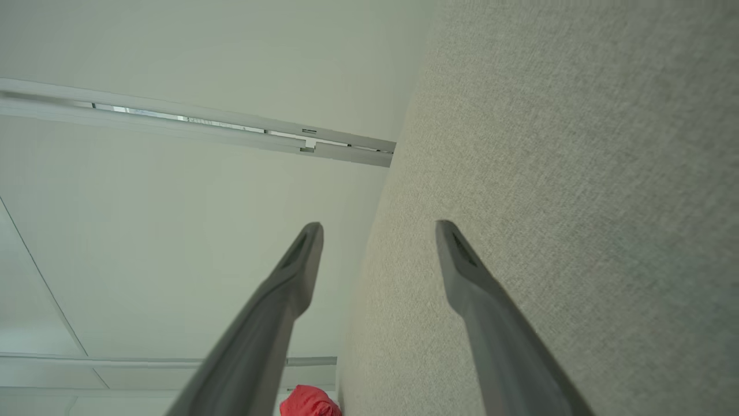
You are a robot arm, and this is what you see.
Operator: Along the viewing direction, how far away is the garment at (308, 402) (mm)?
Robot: ~541 mm.
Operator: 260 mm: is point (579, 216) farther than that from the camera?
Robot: No.
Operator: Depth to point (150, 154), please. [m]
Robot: ~0.673 m.
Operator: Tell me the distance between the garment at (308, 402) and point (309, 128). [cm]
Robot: ~59.4 cm.
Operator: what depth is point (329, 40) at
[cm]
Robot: ~60.8 cm.
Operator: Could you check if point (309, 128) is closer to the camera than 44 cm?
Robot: No.
